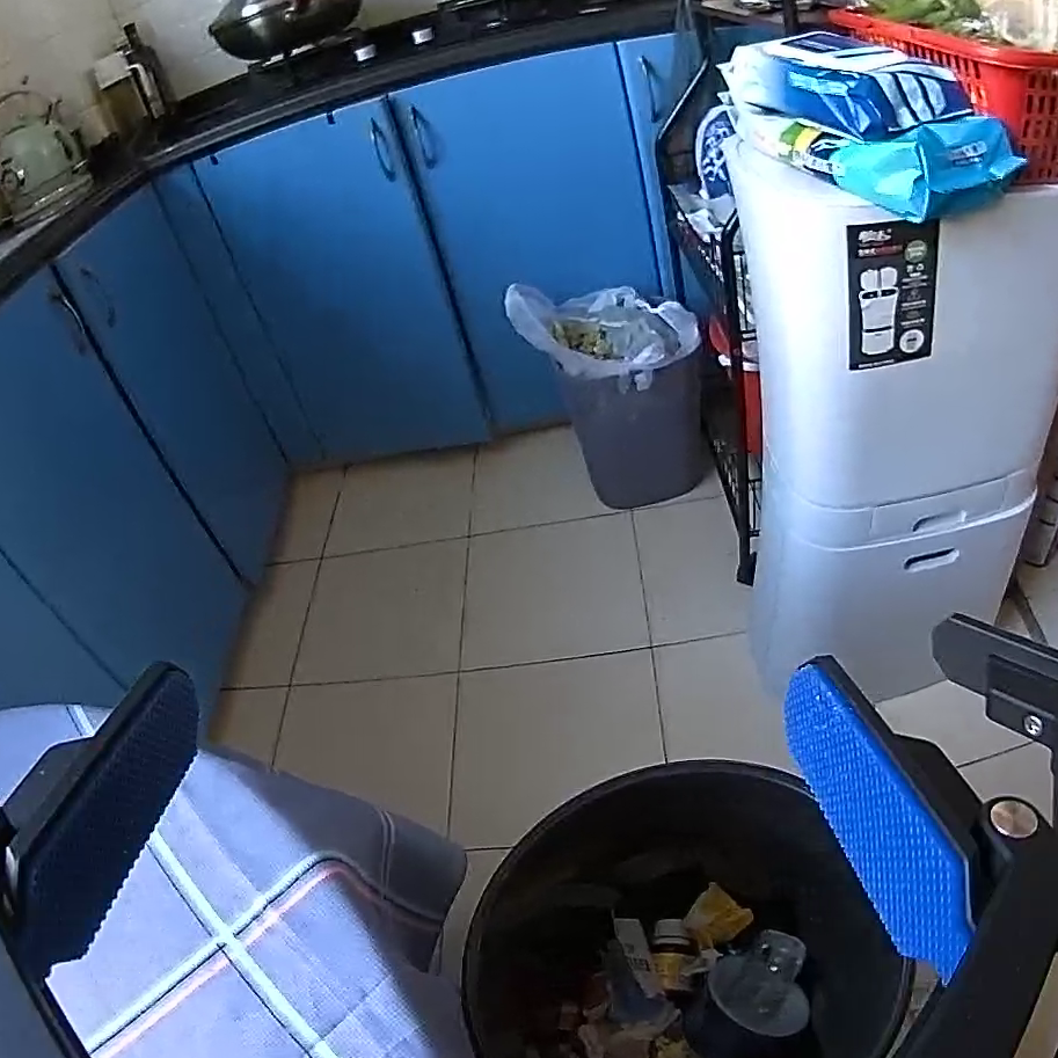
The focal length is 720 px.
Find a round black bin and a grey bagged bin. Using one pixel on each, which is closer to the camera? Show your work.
Round black bin: pixel (643, 843), depth ≈ 39.5 cm
Grey bagged bin: pixel (643, 445), depth ≈ 116.8 cm
Depths: 39.5 < 116.8
Answer: round black bin
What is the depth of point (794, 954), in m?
0.398
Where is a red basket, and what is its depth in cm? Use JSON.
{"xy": [1023, 89], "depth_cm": 35.0}
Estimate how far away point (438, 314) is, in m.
1.291
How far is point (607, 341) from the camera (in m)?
1.123
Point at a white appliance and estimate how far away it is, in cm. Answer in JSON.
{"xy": [913, 350], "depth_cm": 52.1}
